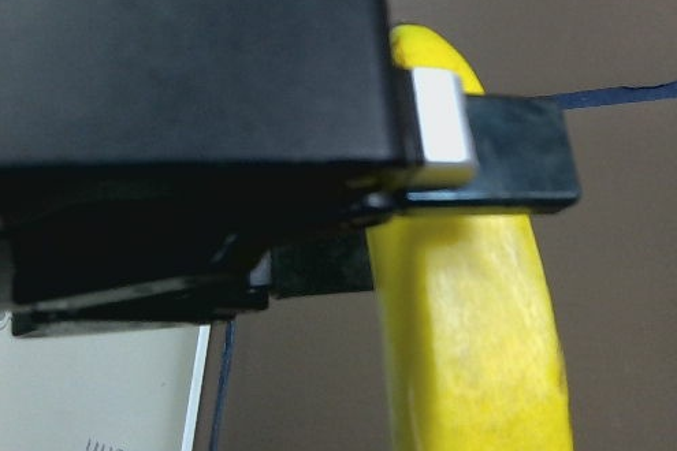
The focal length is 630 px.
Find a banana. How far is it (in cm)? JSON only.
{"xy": [478, 347], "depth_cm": 11.8}
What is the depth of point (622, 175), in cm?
33.3
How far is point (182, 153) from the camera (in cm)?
6.6
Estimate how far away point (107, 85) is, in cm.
6.5
